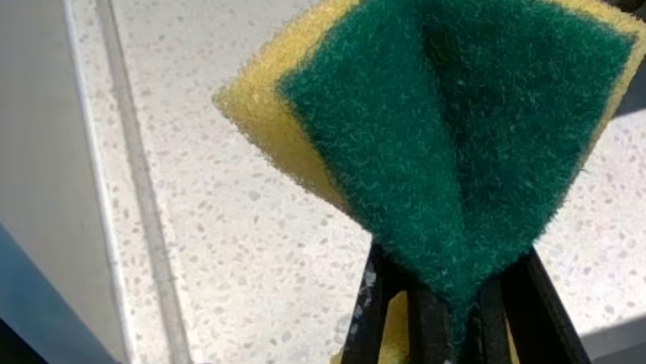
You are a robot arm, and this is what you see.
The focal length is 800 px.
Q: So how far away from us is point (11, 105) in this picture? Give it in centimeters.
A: approximately 24.3 centimeters
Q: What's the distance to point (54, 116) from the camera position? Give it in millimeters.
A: approximately 294 millimeters
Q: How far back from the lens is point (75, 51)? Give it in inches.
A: approximately 14.6 inches
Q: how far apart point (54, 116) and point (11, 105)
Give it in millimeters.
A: approximately 51 millimeters
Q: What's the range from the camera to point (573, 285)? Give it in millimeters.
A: approximately 338 millimeters
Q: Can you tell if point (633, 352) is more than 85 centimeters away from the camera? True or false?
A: false
